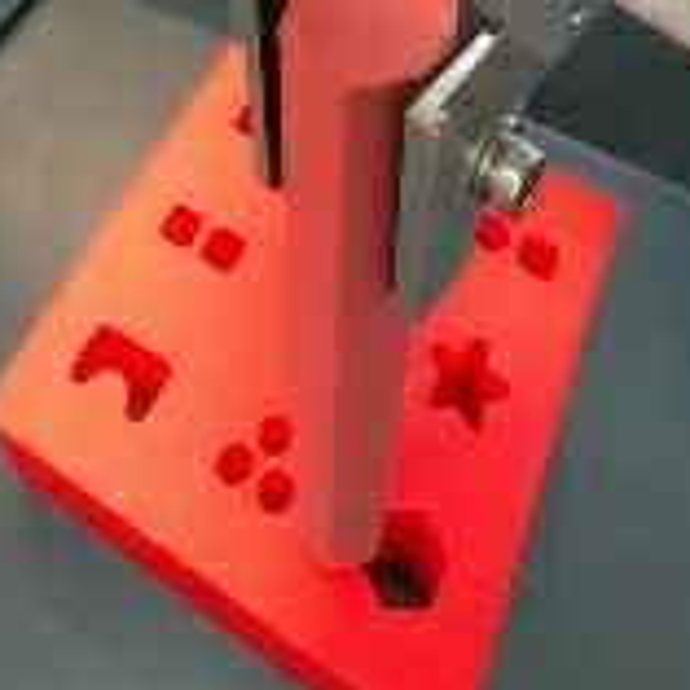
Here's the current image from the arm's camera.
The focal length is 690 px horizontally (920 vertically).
> How much distance separates the camera from the red block at (191,340)? Use cm. Round it.
31cm
> How much distance separates the camera from the surface at (323,257)? Use cm. Round it.
14cm
> How much distance separates the camera from the surface at (221,107)? Use cm. Round it.
37cm
